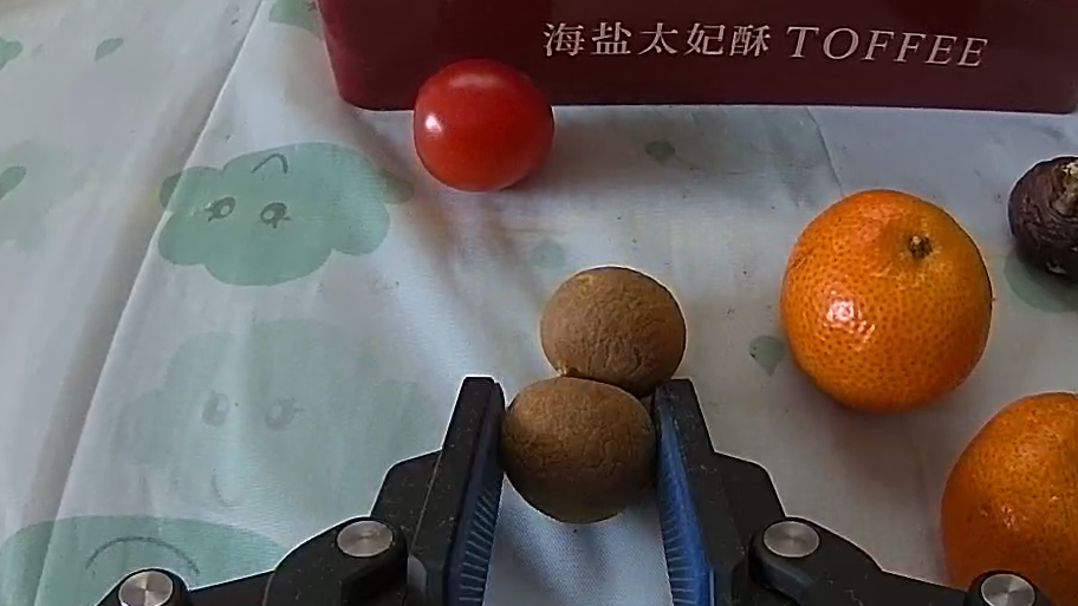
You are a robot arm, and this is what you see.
gripper aperture needed for the red tomato?
3.1 cm
what is distance of the dark wrinkled fruit to the camera
14.3 cm
What depth would a depth sensor at the camera report for the red tomato?
15.2 cm
ok so the red toffee tin and the brown longan, which one is further away from the camera in this shot
the red toffee tin
